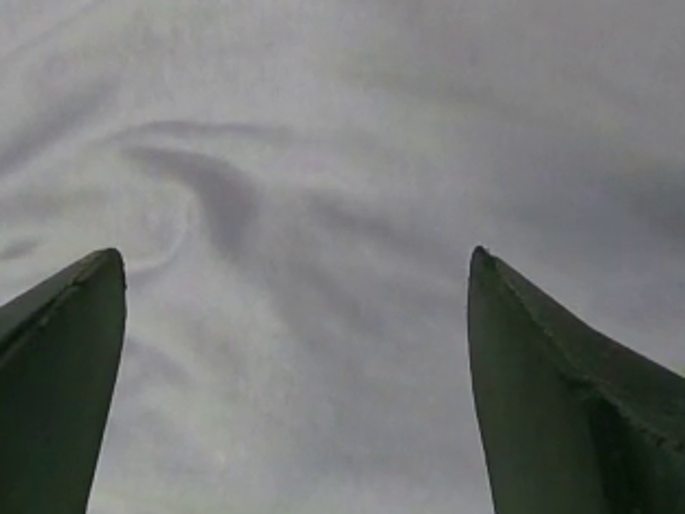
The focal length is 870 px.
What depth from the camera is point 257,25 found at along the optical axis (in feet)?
0.716

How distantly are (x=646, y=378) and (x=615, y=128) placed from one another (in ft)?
0.426

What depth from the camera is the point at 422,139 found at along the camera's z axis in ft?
0.722

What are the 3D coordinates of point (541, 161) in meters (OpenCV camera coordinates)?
(0.050, -0.024, 0.216)

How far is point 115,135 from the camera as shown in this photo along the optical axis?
0.236m

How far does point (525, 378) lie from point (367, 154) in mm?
126

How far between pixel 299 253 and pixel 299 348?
0.092 feet

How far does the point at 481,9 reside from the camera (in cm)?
20.7

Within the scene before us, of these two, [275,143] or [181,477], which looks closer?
[275,143]

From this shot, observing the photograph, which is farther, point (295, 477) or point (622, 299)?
point (295, 477)

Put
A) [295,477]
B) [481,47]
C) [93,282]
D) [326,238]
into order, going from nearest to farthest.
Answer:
1. [93,282]
2. [481,47]
3. [326,238]
4. [295,477]

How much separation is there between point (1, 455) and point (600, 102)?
0.162 m

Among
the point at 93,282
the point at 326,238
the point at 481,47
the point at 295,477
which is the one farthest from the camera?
the point at 295,477

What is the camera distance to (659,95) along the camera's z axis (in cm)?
20.6

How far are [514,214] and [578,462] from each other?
14.2 centimetres

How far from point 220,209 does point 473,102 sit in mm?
75

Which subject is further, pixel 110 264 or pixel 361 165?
pixel 361 165

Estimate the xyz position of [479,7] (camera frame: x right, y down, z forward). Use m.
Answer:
(0.034, -0.061, 0.207)

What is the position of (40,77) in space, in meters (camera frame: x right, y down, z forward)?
(-0.084, -0.050, 0.235)

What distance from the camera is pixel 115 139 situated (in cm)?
23.6

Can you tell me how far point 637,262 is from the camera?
22.0 cm

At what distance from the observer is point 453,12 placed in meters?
0.208

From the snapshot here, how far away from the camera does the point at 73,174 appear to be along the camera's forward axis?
242 mm
